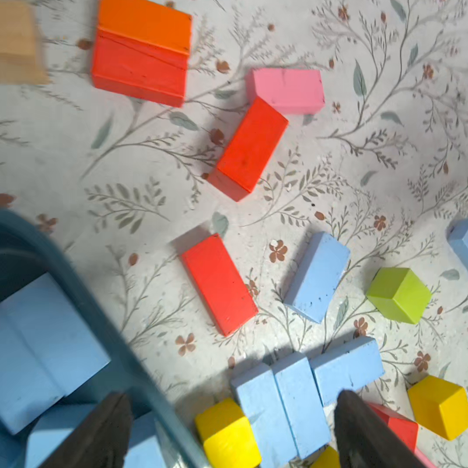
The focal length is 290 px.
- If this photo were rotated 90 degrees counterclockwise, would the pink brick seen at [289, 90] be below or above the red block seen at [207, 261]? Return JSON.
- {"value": "above"}
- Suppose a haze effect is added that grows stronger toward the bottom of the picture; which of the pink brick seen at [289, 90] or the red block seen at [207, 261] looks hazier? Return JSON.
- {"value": "the red block"}
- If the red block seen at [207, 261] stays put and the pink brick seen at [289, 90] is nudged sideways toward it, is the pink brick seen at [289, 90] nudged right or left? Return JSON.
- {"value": "left"}
